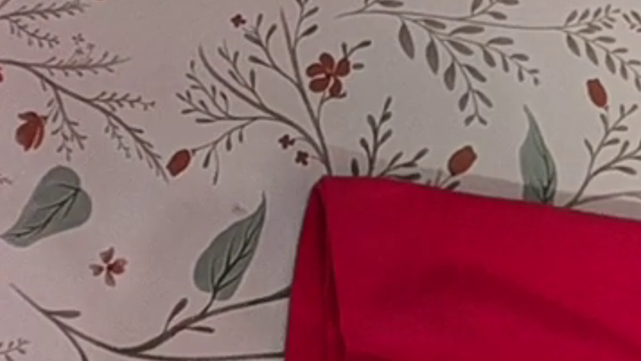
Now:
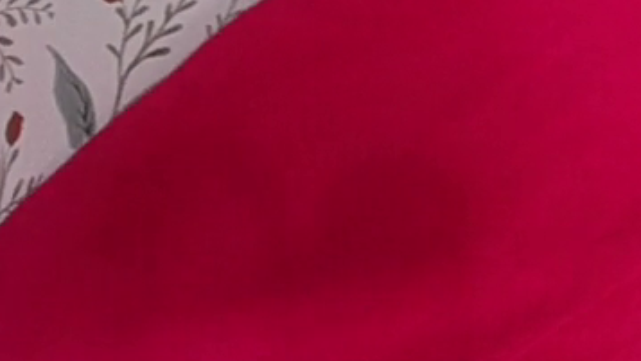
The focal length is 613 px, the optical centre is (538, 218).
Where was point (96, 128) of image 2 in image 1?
[552, 203]
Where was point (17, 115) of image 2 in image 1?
[469, 150]
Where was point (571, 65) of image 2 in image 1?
out of view
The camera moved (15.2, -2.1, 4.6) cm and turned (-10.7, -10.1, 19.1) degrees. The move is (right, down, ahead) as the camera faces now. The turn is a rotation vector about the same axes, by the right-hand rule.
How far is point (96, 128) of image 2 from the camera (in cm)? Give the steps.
Match in image 1: (552, 203)
Lens distortion: too large to triangulate
Estimated depth ≈ 13.9 cm
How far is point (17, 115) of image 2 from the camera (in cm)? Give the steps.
Match in image 1: (469, 150)
Lens distortion: too large to triangulate
Estimated depth ≈ 13.3 cm
